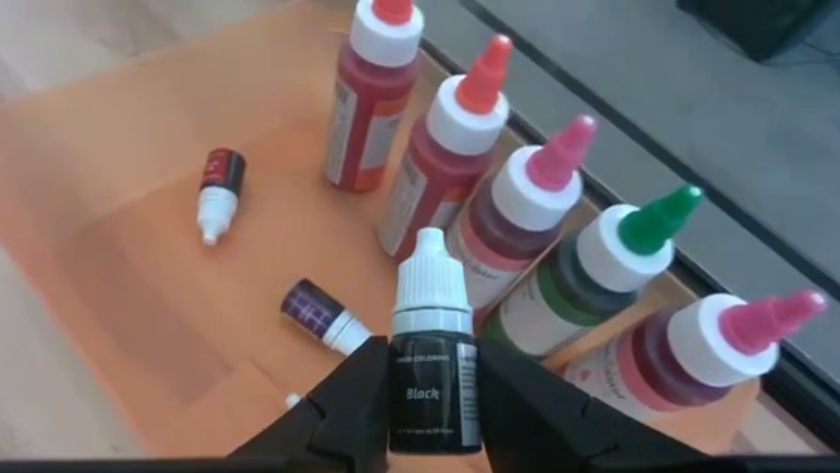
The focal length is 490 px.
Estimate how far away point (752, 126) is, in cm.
180.3
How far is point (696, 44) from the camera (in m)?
1.990
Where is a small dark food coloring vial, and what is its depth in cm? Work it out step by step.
Pixel: (431, 358)
Endpoints: (434, 227), (434, 454)
Apparent span = 454 - 227 = 227 px
Physical span ≈ 4.8 cm
Depth = focal length · physical span / apparent span = 490 · 4.8 / 227 = 10.4 cm
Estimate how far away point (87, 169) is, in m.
0.238
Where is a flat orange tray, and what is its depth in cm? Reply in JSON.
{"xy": [87, 224], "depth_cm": 22.5}
